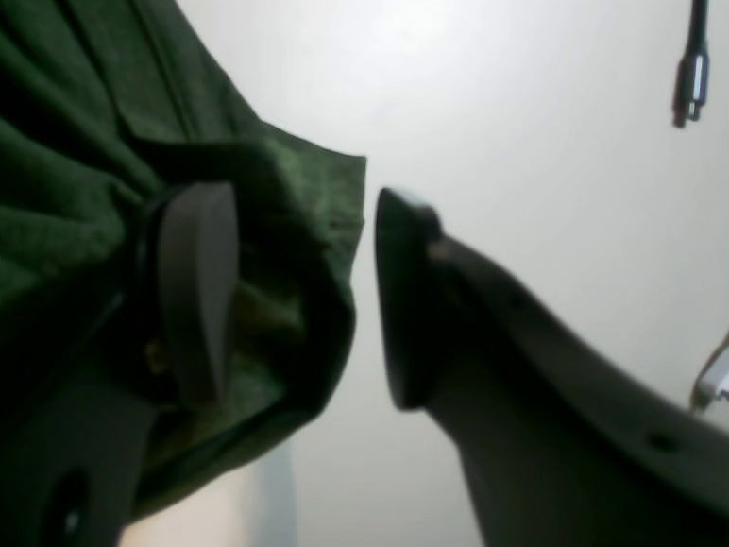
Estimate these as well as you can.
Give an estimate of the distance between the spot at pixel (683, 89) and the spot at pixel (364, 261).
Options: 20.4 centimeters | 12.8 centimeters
20.4 centimeters
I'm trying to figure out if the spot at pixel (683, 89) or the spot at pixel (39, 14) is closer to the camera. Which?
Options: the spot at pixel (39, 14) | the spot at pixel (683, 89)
the spot at pixel (39, 14)
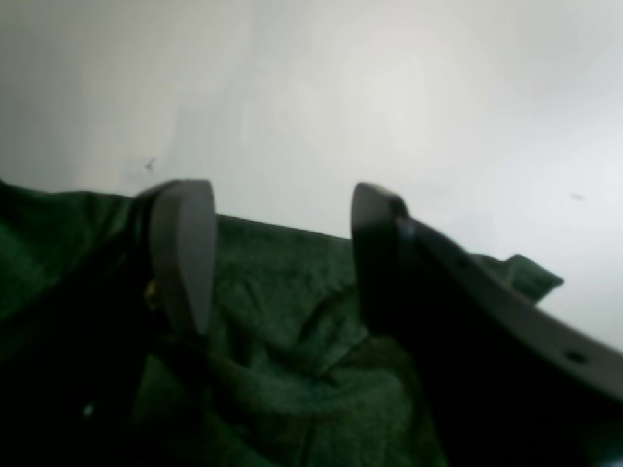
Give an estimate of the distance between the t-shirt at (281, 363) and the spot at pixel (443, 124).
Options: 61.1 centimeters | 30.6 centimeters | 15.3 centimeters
15.3 centimeters
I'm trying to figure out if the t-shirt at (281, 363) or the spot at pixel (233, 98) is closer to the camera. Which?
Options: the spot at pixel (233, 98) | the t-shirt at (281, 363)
the t-shirt at (281, 363)
